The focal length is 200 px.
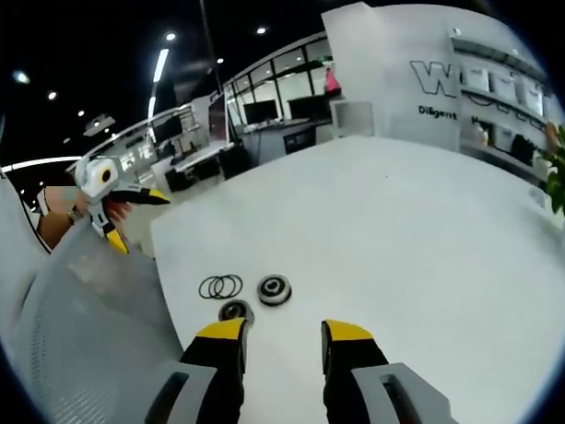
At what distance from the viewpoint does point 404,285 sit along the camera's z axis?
201 mm

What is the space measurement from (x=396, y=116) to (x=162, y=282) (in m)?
1.375

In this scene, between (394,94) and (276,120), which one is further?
(276,120)

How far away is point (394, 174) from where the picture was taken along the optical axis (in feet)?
1.625

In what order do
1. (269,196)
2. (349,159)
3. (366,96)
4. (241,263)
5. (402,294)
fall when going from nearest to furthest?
1. (402,294)
2. (241,263)
3. (269,196)
4. (349,159)
5. (366,96)

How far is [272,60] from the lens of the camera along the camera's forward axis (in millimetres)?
3213

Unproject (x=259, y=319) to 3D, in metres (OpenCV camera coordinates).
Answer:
(-0.028, 0.128, 0.207)

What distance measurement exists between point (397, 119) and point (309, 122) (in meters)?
1.472

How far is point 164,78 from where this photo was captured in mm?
2781

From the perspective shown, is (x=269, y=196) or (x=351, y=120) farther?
(x=351, y=120)

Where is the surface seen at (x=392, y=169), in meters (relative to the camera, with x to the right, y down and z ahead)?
(0.344, -0.141, 0.535)

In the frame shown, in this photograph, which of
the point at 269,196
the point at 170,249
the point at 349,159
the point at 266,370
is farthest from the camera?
the point at 349,159

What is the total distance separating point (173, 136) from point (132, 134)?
205.1 cm

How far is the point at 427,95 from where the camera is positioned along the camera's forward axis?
1526 millimetres

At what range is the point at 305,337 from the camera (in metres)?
0.177

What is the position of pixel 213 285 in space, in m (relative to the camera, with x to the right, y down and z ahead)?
(-0.106, 0.110, 0.269)

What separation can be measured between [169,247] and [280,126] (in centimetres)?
218.2

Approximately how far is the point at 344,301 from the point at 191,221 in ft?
1.385

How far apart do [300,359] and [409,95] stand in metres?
2.658

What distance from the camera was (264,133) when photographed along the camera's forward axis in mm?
2230

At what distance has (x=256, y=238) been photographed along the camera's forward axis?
0.354 meters

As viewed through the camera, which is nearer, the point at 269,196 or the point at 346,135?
the point at 269,196

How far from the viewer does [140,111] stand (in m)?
3.368
